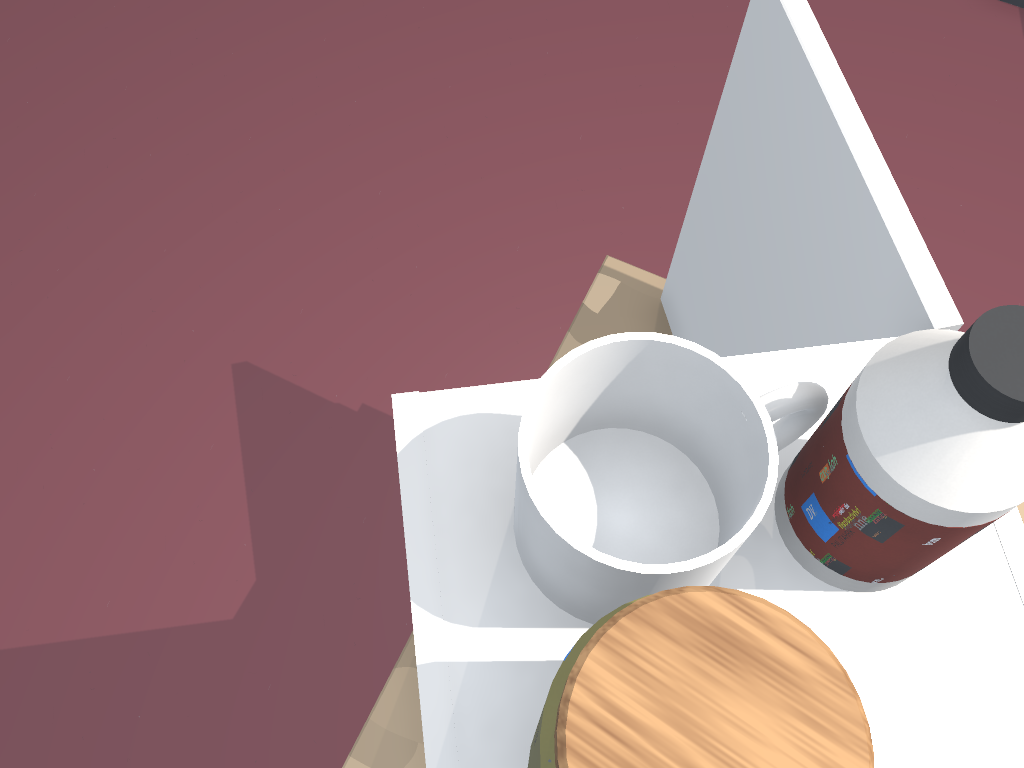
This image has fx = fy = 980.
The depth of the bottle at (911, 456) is 28.8 cm.
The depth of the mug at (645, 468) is 39.3 cm.
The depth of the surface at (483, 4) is 191.9 cm.
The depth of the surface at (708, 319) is 73.0 cm.
